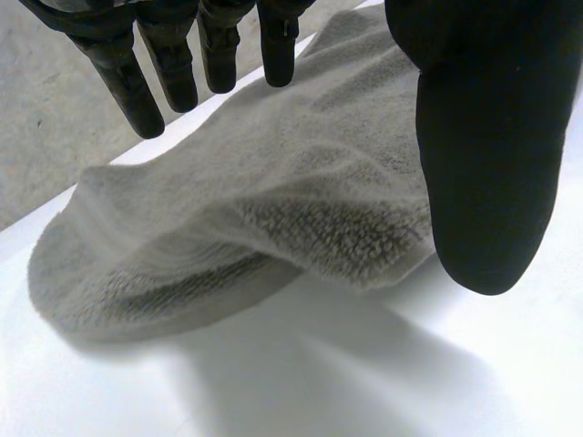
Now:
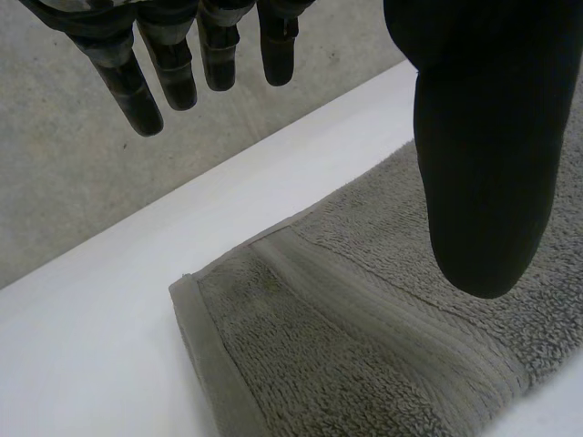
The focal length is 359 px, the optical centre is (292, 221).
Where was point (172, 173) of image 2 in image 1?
[97, 149]
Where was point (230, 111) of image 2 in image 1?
[153, 82]
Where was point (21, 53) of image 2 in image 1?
out of view
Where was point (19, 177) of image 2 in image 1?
out of view
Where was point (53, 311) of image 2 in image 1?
out of view
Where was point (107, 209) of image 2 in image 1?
[28, 192]
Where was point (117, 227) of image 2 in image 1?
[42, 209]
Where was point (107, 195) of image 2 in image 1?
[26, 177]
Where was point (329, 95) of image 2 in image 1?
[254, 61]
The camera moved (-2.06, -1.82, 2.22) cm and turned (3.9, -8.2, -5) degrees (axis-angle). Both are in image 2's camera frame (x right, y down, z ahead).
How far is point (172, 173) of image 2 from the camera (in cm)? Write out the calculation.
Match in image 1: (97, 149)
Lens distortion: small
Without the rotation = (97, 149) rotated by (-3.9, 8.2, 5) degrees = (166, 164)
Disparity in y = 164 - 173 = -9 px, too small to triangulate
Depth by eye: about 60.7 cm
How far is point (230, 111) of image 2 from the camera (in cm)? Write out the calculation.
Match in image 1: (153, 82)
Lens distortion: small
Without the rotation = (153, 82) rotated by (-3.9, 8.2, 5) degrees = (222, 106)
Disparity in x = 222 - 230 = -8 px, too small to triangulate
Depth by eye: about 62.7 cm
